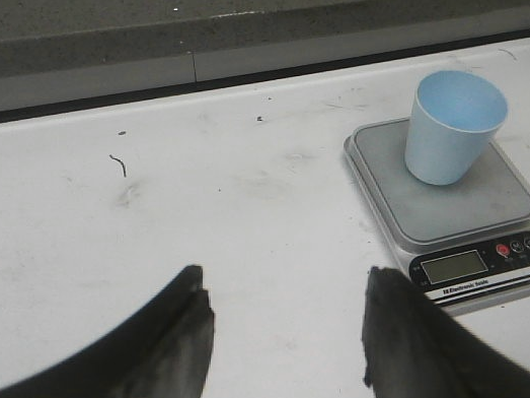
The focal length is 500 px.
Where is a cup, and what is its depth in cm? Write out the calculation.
Position in the image: (459, 111)
Endpoints: (422, 181), (475, 75)
Span in pixels = sqrt((475 - 422)**2 + (181 - 75)**2) = 119 px
True span ~ 10.0 cm
Depth = focal length * true span / span in pixels = 500 * 10.0 / 119 = 42.0 cm
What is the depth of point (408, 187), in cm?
45.6
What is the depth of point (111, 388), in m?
0.07
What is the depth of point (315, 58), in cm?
59.7
